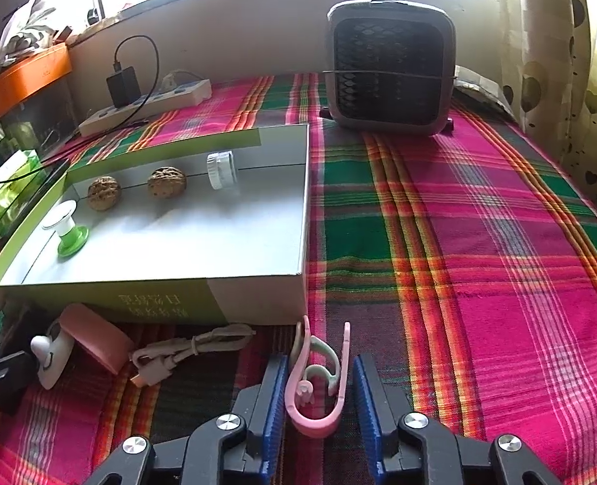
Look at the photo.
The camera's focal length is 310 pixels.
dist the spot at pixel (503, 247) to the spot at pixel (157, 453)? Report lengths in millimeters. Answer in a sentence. The straight-line distance between the spot at pixel (503, 247) and the spot at pixel (157, 453) is 201 mm.
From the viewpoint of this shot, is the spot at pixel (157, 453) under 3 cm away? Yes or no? no
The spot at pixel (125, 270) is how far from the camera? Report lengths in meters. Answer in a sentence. The distance between the lens and the spot at pixel (125, 270) is 0.178 m.
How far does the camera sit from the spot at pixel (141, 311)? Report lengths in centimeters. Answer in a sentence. From the viewpoint of this photo, the spot at pixel (141, 311) is 13.7 cm away.
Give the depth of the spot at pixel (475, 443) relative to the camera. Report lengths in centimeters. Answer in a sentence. Seen from the camera, the spot at pixel (475, 443) lies at a depth of 5.9 cm.
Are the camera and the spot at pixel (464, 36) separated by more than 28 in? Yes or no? no
